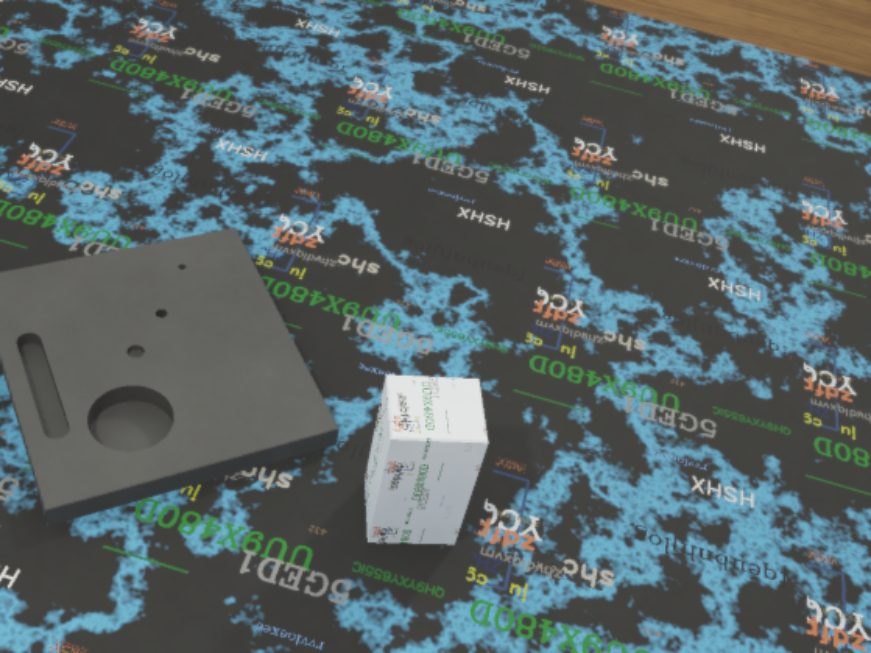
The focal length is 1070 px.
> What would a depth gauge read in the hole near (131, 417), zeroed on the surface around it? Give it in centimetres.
1.2
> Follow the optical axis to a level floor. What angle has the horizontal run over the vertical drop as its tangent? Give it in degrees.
45
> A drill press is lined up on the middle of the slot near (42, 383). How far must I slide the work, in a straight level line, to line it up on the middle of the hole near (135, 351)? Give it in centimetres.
4.8
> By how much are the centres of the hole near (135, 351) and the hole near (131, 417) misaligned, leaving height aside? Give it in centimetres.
4.2
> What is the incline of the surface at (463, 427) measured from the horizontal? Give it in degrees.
0
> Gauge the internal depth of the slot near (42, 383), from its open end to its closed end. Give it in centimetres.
0.8
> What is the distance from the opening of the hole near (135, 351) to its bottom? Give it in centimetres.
0.3
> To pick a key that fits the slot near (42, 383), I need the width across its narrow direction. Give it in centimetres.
1.2
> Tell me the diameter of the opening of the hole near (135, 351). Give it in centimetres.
0.9
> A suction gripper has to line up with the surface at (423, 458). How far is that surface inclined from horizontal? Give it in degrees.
90
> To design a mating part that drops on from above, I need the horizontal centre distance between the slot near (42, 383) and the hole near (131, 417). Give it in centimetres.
4.7
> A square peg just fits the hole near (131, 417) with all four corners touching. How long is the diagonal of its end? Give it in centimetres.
4.0
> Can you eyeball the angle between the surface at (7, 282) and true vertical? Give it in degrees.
90
